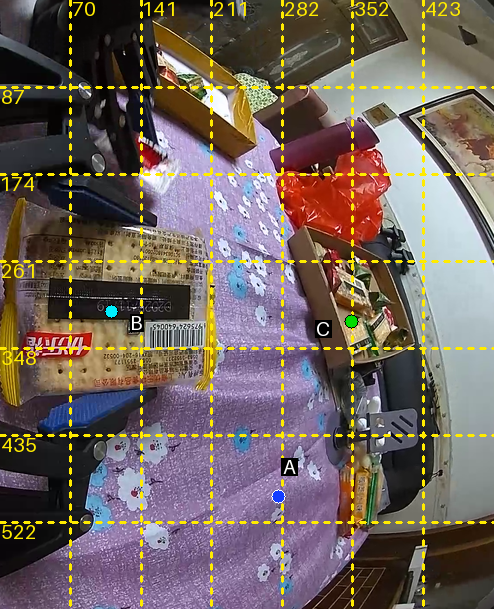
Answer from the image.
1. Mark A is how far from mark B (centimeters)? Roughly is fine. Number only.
23
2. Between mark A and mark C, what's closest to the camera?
mark A
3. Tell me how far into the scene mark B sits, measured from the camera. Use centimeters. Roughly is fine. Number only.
9
